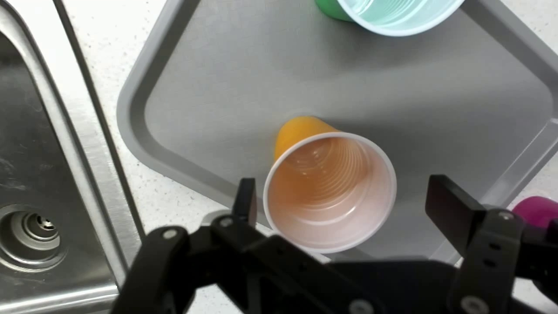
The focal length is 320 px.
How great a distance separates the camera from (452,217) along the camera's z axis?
13.7 centimetres

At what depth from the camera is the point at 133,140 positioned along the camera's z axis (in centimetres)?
29.5

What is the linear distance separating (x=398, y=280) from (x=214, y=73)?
25.6cm

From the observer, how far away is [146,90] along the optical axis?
0.290 m

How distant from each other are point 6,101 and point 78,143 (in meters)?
0.192

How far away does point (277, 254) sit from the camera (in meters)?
0.090

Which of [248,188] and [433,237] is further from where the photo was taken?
[433,237]

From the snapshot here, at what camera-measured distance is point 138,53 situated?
28.6 cm

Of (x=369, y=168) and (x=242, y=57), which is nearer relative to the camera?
(x=369, y=168)

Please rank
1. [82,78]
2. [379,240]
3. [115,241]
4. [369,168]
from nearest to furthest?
[369,168] < [82,78] < [115,241] < [379,240]

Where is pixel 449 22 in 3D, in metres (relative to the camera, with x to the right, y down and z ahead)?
(0.161, -0.126, 0.305)

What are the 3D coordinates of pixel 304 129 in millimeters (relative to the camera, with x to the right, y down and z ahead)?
(17, -18, 239)

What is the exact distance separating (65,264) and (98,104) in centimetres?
33.9

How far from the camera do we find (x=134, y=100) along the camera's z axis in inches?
11.19

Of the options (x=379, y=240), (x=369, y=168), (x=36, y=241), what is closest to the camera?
(x=369, y=168)

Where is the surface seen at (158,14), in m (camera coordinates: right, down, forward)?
(-0.107, -0.121, 0.277)

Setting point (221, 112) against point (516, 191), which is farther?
point (516, 191)

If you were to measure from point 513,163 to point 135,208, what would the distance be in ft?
1.391

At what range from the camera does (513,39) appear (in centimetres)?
30.9

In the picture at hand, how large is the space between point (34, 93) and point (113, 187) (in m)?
0.202

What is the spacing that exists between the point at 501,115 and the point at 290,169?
0.781ft

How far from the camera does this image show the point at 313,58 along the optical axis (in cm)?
30.2

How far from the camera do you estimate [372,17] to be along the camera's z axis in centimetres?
27.4
